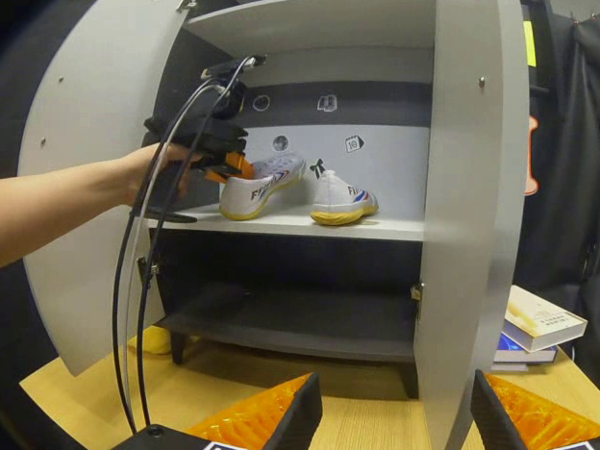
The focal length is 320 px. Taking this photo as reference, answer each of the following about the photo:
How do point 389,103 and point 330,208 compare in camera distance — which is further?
point 389,103

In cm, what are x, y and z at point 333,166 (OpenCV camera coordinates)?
(6.9, -14.6, 66.8)

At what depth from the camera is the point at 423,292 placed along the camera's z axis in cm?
34.2

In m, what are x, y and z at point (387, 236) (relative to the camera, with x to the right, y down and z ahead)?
(0.116, 0.016, 0.393)

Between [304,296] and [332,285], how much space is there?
89 millimetres

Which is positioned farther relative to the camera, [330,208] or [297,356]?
[297,356]

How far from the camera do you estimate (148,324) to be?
47.2 centimetres

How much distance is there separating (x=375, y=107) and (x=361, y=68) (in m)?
0.117

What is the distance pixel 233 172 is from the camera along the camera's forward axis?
464 mm

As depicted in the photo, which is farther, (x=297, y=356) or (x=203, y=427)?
(x=297, y=356)

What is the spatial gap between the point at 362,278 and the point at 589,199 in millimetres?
804

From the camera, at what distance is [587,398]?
11.47 inches

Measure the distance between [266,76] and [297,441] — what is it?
772 millimetres

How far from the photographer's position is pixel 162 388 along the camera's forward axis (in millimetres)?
450

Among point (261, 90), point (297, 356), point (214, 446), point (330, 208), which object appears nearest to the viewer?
point (214, 446)

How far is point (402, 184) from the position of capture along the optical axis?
24.97 inches

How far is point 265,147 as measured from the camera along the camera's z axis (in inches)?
27.61

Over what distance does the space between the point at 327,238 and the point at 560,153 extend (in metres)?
0.821

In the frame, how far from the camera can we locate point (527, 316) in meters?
0.495

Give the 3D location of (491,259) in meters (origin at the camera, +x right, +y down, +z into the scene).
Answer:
(0.089, 0.018, 0.123)

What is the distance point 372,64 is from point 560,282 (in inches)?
37.28

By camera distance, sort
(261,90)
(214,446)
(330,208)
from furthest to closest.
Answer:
(261,90), (330,208), (214,446)

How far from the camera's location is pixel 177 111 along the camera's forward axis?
0.541 metres
